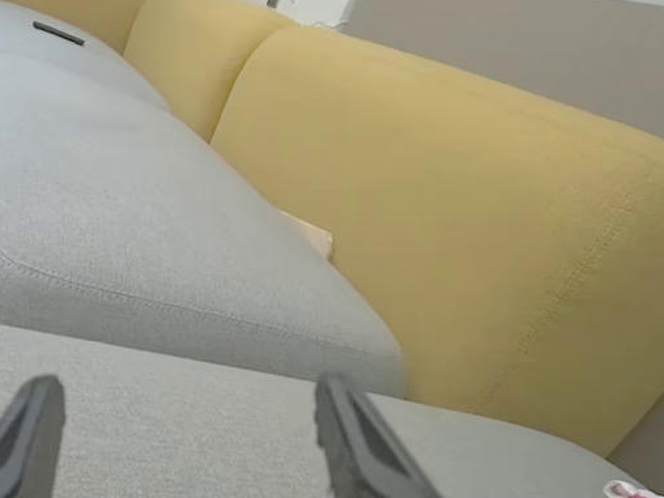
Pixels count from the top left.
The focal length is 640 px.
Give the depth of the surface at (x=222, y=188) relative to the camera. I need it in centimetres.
That's 102.4 cm.
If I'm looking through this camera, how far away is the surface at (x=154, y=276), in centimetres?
It's about 61.7 cm away.
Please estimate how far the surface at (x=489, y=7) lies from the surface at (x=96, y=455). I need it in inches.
55.7 in or so.
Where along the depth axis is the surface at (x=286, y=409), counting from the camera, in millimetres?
It's roughly 430 mm from the lens.
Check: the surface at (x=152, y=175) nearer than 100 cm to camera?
yes
